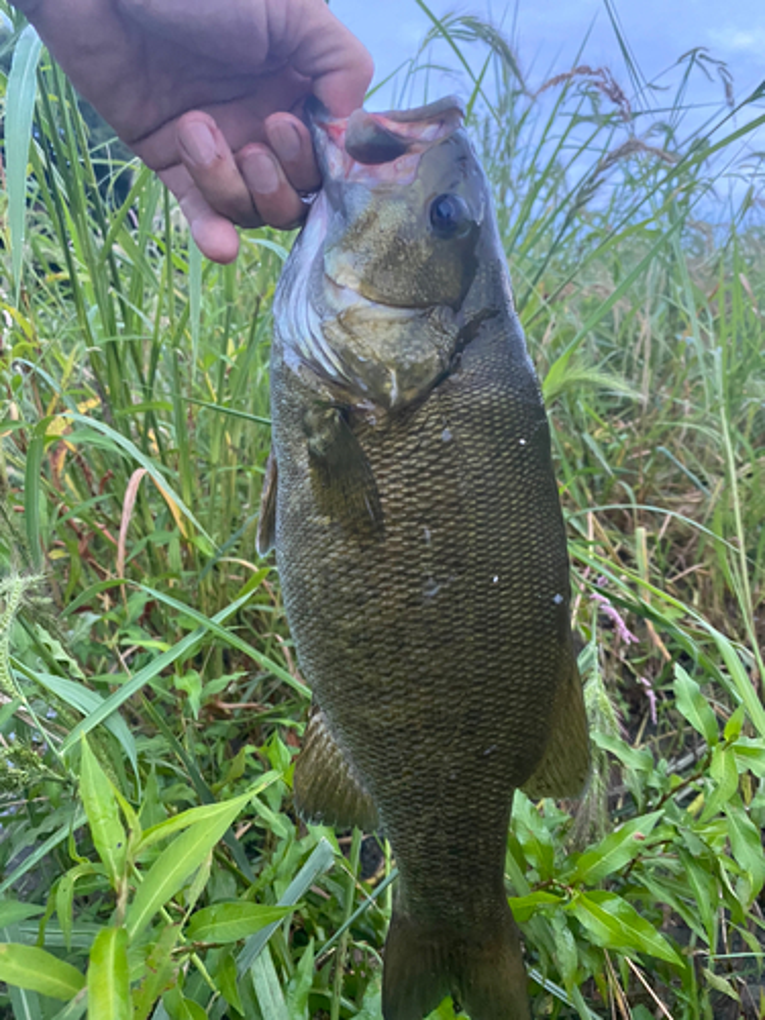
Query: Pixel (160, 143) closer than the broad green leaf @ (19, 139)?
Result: no
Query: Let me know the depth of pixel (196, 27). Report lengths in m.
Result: ~0.389 metres
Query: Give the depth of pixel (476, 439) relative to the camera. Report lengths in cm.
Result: ~35.7 centimetres
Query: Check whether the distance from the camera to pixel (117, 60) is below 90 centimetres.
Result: yes
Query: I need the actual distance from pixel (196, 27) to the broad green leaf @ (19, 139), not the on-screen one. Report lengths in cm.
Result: ~10.5 centimetres
